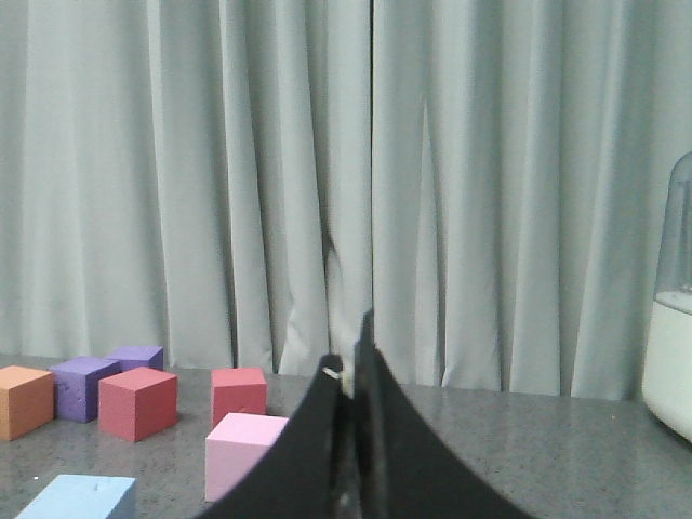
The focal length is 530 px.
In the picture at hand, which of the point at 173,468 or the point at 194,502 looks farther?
the point at 173,468

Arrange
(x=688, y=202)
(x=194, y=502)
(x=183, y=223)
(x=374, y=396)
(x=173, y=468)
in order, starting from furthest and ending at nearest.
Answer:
(x=183, y=223), (x=688, y=202), (x=173, y=468), (x=194, y=502), (x=374, y=396)

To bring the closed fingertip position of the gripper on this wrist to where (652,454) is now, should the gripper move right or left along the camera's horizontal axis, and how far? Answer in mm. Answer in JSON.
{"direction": "right", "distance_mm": 362}

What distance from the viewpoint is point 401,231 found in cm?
79.7

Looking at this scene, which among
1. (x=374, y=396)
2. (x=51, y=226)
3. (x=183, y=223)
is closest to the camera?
(x=374, y=396)

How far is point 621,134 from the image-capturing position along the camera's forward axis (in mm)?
740

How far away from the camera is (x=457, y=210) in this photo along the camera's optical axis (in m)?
0.78

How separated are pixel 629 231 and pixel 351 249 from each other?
40.1 centimetres

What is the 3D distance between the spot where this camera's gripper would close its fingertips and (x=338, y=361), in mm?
8

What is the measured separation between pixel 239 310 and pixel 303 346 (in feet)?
0.38

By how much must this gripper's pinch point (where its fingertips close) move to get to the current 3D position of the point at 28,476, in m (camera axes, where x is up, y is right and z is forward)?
(-0.190, -0.306, 0.401)

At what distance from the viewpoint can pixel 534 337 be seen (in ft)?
2.61

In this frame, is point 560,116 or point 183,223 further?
point 183,223

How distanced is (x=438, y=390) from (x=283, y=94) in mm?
502

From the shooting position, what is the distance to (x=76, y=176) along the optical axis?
0.87m

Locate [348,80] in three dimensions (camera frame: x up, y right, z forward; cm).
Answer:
(24.5, 0.9, 78.7)

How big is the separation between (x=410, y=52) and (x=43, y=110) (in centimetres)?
60.0

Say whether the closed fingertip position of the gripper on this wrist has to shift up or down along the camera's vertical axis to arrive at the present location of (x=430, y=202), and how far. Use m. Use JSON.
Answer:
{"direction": "up", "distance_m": 0.098}

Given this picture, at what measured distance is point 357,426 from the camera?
0.317 ft

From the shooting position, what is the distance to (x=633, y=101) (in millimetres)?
738

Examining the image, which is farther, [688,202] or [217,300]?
[217,300]

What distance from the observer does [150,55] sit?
2.610 feet

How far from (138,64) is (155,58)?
0.201 feet

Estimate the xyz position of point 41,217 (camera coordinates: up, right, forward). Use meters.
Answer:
(0.048, -0.494, 0.882)

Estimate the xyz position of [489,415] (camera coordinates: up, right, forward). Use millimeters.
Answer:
(-228, 199, 724)

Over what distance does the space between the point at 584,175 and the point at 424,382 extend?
0.39 meters

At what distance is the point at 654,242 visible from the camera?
0.77 metres
